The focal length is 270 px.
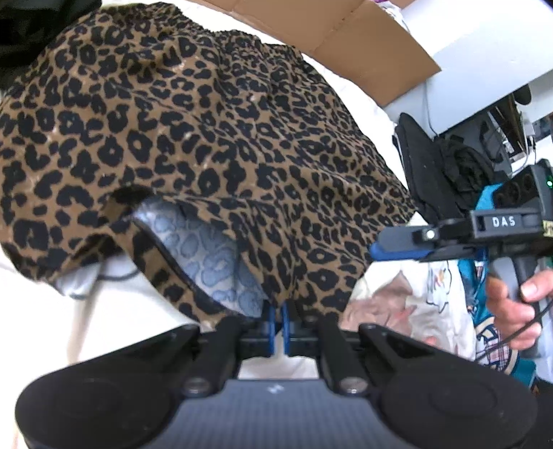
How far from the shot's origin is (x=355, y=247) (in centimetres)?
28.0

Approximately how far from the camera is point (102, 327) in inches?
5.17

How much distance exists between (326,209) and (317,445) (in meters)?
0.25

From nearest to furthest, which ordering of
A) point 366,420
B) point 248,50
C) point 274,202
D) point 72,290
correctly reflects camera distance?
1. point 366,420
2. point 72,290
3. point 274,202
4. point 248,50

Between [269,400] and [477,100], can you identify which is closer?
[269,400]

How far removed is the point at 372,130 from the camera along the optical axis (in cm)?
43.1

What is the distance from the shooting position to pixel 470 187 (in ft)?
1.80

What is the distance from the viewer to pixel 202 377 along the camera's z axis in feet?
0.19

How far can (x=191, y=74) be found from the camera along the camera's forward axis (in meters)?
0.23

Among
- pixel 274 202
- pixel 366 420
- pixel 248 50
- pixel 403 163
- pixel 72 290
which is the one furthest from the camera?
pixel 403 163

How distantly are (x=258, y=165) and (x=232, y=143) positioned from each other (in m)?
0.03

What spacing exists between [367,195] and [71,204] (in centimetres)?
30.1

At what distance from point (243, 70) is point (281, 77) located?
0.06 meters

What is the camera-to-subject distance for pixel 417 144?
1.673ft

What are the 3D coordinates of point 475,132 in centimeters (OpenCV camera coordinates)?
(61.0, -29.5, 62.6)

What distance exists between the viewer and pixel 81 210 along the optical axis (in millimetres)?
142

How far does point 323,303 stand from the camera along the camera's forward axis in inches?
8.60

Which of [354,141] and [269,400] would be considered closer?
[269,400]

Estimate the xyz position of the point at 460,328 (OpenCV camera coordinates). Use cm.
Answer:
(36.0, 19.6, 40.5)

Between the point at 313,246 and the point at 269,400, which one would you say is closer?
the point at 269,400

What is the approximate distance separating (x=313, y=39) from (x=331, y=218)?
34.1 centimetres

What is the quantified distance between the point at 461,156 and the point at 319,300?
607mm

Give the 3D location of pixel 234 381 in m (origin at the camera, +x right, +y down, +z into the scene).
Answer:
(-0.011, 0.039, 0.058)
